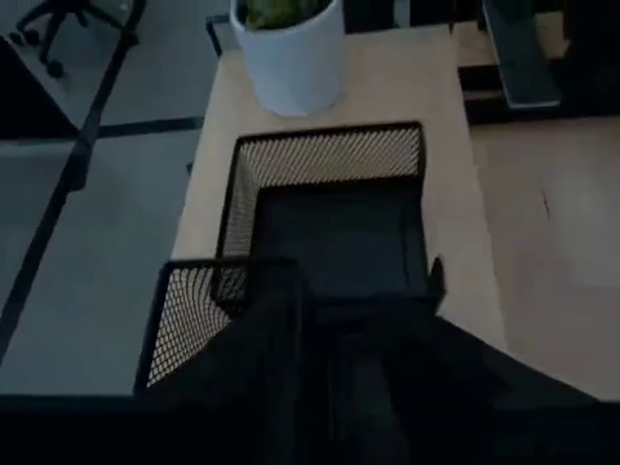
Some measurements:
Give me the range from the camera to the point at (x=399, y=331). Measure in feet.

0.3

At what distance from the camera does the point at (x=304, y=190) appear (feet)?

0.9

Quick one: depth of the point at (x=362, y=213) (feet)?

0.8

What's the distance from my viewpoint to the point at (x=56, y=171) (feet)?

5.2

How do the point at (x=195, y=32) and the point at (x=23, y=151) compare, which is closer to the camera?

point at (x=23, y=151)

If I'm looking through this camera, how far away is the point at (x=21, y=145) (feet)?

5.6

